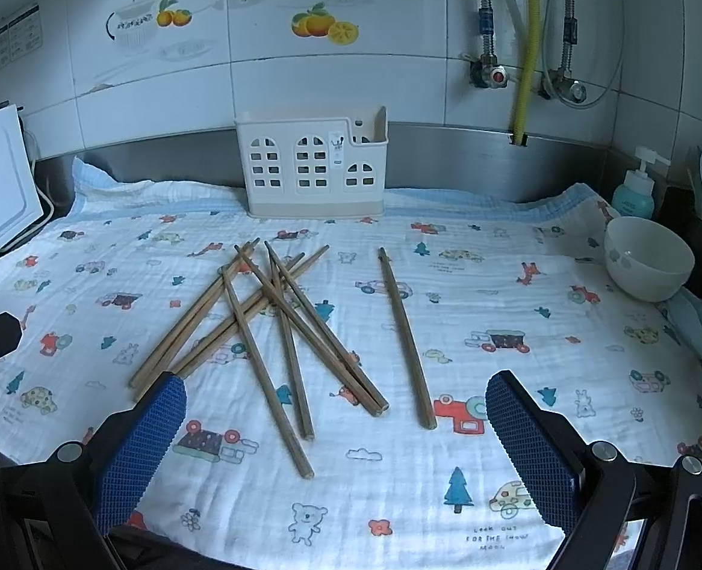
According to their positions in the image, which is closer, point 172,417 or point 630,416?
point 172,417

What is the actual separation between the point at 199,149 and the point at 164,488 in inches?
20.08

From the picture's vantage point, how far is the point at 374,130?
47.6 centimetres

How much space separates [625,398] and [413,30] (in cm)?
52.7

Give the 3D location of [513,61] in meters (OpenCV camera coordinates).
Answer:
(0.256, -0.339, 0.455)

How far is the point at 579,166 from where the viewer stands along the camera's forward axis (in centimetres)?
52.0

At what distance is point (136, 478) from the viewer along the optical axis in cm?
7.2

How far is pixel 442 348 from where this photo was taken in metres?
0.298

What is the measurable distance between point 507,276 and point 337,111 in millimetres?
311

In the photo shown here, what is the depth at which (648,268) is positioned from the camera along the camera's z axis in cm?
29.6

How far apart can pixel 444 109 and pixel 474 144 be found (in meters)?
0.072

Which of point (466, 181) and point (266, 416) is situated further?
point (466, 181)

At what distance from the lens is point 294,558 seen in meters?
0.161

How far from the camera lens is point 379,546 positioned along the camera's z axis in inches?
6.59

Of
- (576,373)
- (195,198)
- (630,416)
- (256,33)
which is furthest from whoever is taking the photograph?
(195,198)

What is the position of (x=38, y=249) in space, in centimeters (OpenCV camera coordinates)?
(-49.7, -5.2, 43.4)

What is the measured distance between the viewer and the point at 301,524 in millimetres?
178

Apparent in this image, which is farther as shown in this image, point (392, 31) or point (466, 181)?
point (466, 181)

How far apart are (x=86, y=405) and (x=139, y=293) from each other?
6.09 inches

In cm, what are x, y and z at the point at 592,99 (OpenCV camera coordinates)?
(40.9, -30.2, 46.5)

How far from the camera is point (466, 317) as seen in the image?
328 millimetres

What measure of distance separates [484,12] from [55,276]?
2.276 ft

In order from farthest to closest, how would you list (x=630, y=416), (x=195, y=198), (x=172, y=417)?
1. (x=195, y=198)
2. (x=630, y=416)
3. (x=172, y=417)
